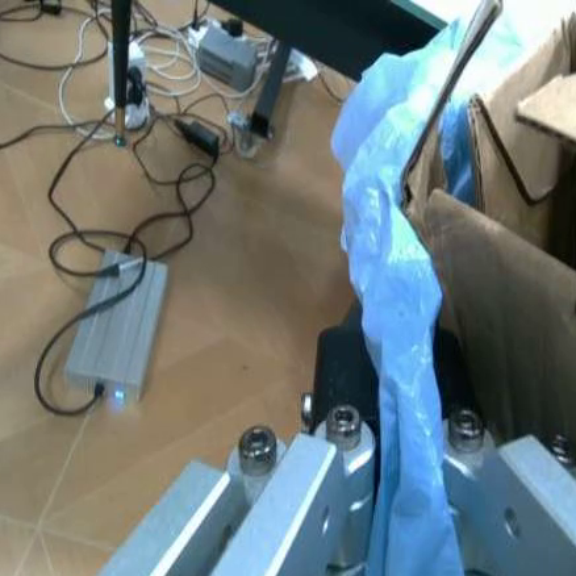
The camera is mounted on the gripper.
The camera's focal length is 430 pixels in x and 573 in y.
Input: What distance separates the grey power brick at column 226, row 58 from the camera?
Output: 4.6 feet
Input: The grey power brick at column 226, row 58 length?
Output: 0.6 feet
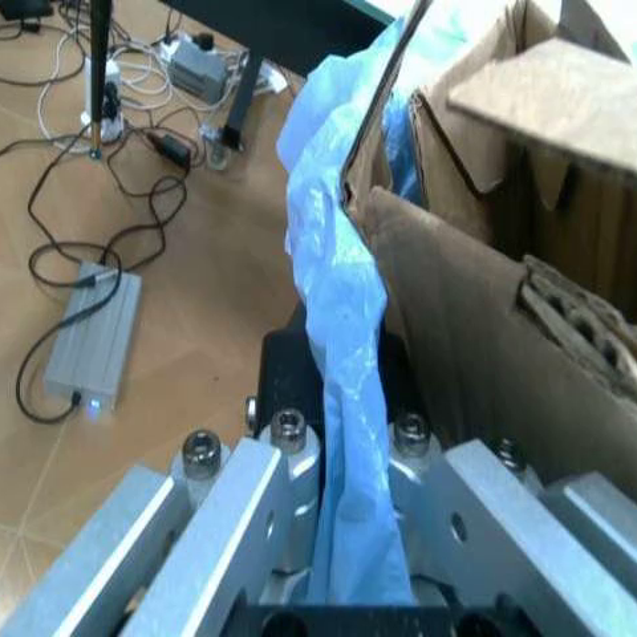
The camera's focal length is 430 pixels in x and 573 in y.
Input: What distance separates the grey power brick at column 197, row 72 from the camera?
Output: 4.7 feet
